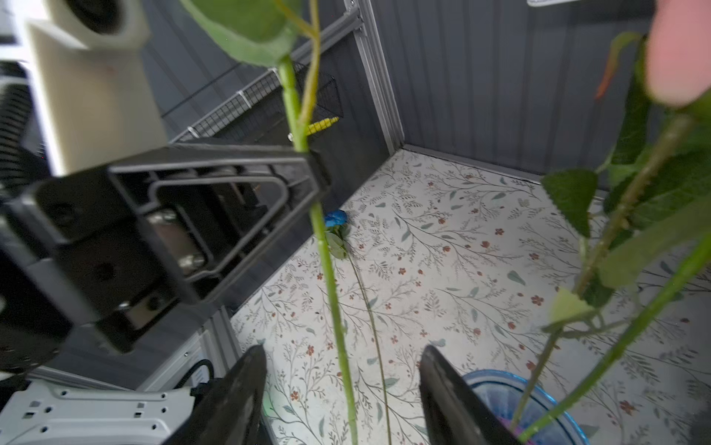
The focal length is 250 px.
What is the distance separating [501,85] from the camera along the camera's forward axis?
1.698ft

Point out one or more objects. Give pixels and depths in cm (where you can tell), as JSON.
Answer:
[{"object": "blue rose", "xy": [335, 219], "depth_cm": 66.1}, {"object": "held stem", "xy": [334, 308]}]

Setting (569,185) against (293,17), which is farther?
(569,185)

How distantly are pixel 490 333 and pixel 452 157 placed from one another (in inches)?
17.85

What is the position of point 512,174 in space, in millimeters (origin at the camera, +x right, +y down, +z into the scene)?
(404, -94, 590)

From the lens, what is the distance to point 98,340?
0.10 meters

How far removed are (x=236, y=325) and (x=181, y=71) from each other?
0.55 m

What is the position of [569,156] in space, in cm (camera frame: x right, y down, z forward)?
(46.7, -11.6, 51.0)

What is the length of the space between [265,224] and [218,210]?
0.04m

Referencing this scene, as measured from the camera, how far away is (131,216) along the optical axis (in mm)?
103

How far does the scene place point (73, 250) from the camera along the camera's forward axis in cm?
9.0

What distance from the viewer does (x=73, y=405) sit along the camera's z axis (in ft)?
1.00

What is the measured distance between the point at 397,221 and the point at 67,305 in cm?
59.9

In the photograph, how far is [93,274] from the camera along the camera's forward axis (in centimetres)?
9.5

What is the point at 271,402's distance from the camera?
486 mm

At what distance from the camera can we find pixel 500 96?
536mm

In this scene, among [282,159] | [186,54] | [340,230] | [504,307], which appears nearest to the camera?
[282,159]

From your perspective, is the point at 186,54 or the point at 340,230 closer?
the point at 186,54
